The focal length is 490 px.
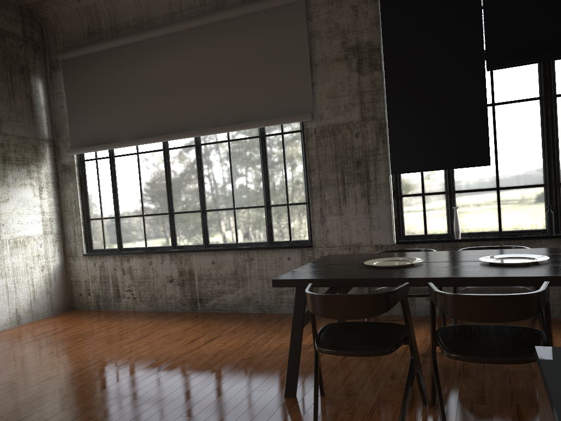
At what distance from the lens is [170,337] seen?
629cm

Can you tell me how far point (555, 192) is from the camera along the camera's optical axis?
5.76 meters

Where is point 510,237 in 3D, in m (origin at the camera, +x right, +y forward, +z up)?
(2.79, 5.87, -0.14)

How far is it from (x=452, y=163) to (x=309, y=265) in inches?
102

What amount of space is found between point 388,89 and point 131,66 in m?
4.15

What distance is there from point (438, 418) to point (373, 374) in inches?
39.3

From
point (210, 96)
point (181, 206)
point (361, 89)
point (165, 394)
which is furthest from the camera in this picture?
point (181, 206)

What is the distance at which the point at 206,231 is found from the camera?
767 centimetres

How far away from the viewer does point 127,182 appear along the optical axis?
8206 millimetres

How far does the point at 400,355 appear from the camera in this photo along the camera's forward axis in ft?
16.1

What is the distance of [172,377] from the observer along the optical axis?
4.78 meters

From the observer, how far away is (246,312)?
740 centimetres

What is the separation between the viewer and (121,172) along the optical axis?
8.24 meters

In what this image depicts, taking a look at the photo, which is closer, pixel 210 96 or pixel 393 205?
pixel 393 205

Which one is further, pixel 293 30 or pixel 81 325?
pixel 81 325

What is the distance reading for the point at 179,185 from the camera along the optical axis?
308 inches

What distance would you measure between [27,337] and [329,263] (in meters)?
4.79

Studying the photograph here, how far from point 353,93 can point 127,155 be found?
396 cm

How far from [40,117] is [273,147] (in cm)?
426

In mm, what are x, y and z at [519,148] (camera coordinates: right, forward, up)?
(2908, 5904, 940)

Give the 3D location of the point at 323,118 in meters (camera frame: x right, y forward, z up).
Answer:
(0.59, 6.71, 1.49)

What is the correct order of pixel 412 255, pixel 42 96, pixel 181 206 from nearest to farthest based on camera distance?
pixel 412 255 < pixel 181 206 < pixel 42 96
